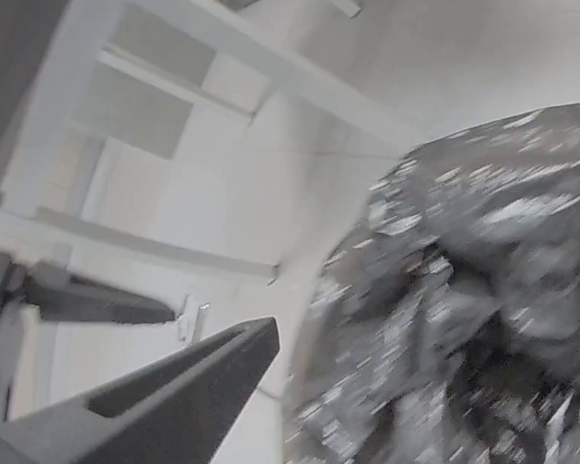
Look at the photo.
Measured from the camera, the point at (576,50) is 29.8 centimetres away.
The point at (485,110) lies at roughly 39.0 centimetres from the camera.
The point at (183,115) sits 120.6 centimetres from the camera.
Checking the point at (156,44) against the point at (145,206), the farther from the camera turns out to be the point at (145,206).
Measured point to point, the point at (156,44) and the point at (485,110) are 102.5 centimetres apart.
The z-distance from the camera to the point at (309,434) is 16.8 centimetres.
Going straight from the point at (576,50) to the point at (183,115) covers 111.6 centimetres.
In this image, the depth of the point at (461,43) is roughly 43.0 centimetres.
